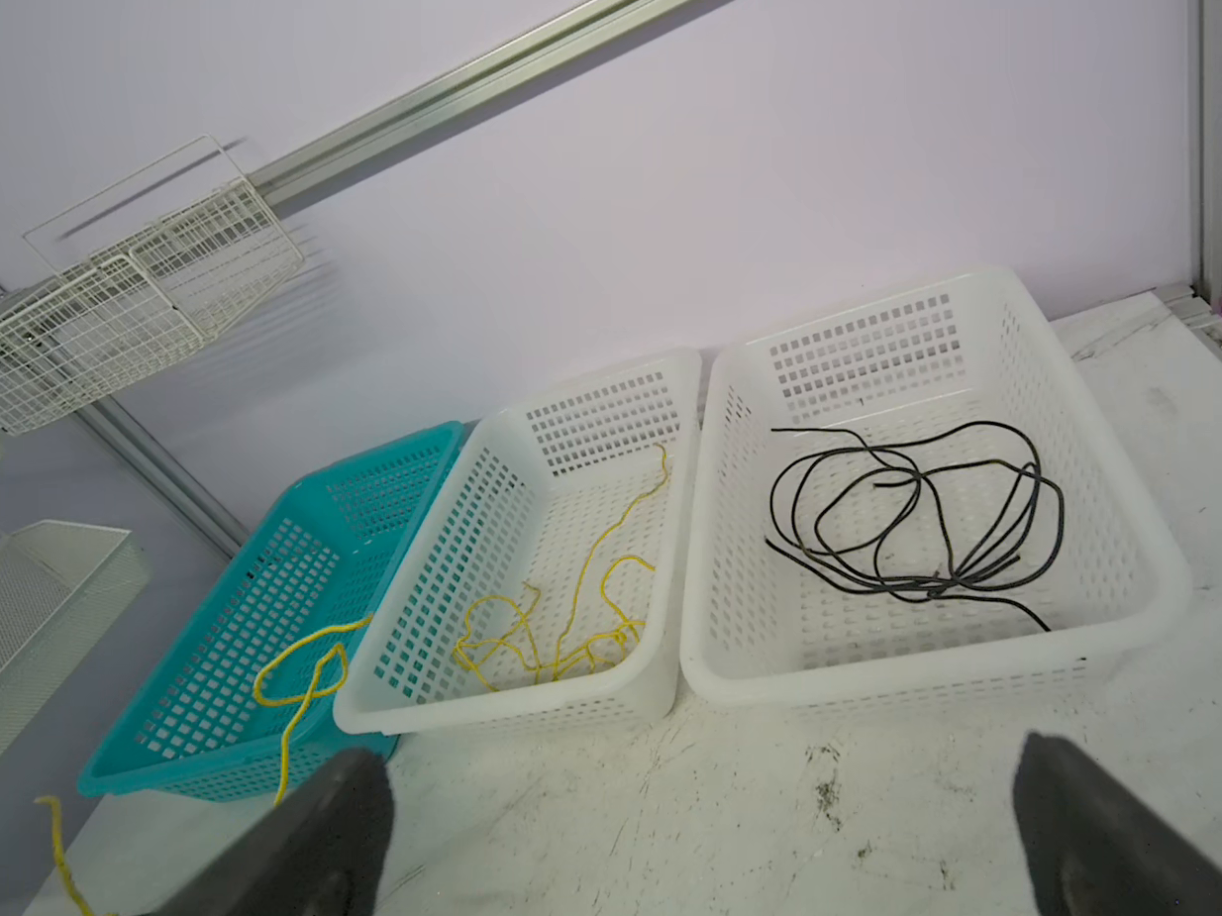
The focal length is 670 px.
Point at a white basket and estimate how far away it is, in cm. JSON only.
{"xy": [947, 353], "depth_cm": 59.8}
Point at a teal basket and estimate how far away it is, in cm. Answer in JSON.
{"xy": [214, 762], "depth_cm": 49.2}
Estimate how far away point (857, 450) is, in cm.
58.2
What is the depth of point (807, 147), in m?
0.587
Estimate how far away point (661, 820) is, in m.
0.435
